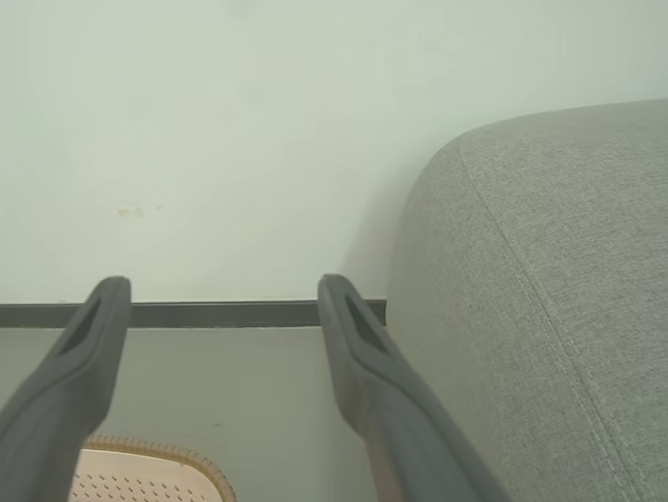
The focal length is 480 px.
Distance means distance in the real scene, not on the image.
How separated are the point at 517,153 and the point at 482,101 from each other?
5.46 inches

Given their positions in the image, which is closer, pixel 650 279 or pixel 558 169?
pixel 650 279

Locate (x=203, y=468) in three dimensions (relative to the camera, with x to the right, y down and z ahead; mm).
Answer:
(-104, 176, 362)

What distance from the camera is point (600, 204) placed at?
0.304 meters

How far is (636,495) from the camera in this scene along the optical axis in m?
0.187

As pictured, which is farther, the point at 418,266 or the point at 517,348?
the point at 418,266

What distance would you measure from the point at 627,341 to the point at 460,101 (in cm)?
32.2

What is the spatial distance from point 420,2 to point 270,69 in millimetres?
144

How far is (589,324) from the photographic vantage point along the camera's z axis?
24.5 centimetres

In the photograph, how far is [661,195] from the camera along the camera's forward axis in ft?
0.979

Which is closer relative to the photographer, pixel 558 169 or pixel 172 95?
pixel 558 169

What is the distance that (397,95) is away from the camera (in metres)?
0.492

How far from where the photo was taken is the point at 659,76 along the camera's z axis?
1.574 feet

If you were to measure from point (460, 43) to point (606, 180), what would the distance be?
0.209m

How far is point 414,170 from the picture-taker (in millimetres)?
542

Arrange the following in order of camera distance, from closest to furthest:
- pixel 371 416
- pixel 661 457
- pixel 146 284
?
pixel 371 416
pixel 661 457
pixel 146 284

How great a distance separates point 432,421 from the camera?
0.238ft

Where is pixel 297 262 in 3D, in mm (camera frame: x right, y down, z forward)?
(-48, 15, 623)

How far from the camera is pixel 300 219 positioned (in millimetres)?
582

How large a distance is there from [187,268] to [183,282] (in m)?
0.026

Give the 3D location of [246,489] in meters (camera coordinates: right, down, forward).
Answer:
(-0.094, 0.264, 0.500)

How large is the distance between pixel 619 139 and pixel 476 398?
210 mm

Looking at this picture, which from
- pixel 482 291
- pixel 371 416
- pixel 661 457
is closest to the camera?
pixel 371 416
